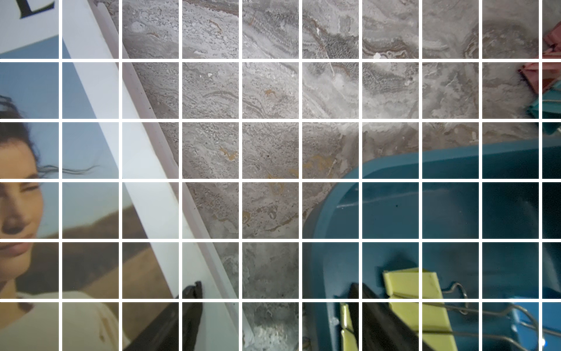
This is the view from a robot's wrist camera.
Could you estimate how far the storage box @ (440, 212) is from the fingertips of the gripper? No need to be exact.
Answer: 154 mm
